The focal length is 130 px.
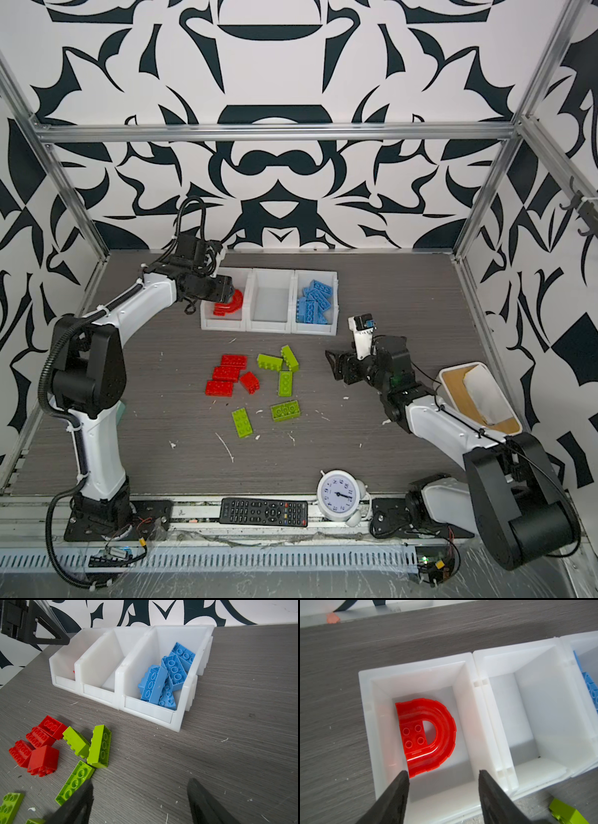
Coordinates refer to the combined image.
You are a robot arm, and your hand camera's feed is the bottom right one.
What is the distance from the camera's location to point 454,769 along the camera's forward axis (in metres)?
0.194

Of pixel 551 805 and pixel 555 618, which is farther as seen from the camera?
pixel 555 618

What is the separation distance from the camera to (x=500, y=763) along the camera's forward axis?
0.424 feet

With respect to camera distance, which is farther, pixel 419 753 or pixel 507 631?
pixel 507 631

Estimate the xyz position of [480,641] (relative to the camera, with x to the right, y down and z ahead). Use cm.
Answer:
(5.9, -12.5, 23.5)

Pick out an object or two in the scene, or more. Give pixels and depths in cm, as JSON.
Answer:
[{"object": "red arch lego", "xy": [439, 716], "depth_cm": 18.5}]

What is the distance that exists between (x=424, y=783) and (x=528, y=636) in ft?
1.042

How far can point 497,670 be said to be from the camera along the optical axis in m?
0.196

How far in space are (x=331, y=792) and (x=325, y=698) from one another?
4.93 inches

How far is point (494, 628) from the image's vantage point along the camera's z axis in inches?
9.60

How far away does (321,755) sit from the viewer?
0.168 m

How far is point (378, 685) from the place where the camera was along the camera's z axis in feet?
0.424

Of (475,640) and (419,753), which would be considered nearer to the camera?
(419,753)

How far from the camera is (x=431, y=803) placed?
16.7cm

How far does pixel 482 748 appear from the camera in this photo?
0.478 ft

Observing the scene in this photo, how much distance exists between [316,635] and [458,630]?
0.237 meters

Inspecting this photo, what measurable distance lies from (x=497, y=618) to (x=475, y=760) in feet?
0.834

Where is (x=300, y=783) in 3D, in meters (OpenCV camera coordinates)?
(-0.198, 0.089, 0.160)
